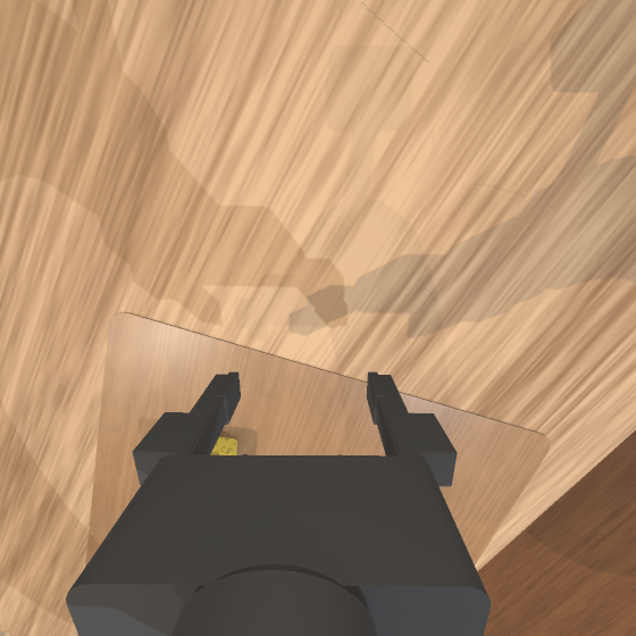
The scene depth at the point at (580, 157) is 0.187 m.
The photo places the point at (487, 434) at a depth of 0.246 m.
The point at (220, 50) sits 0.178 m from the camera.
The actual distance between the point at (220, 50) and the point at (491, 120) is close to 0.170 m.
Of the point at (85, 216) and the point at (538, 42), the one nearer the lens is the point at (538, 42).
The distance between the lens and the point at (473, 254) is 0.207 m.
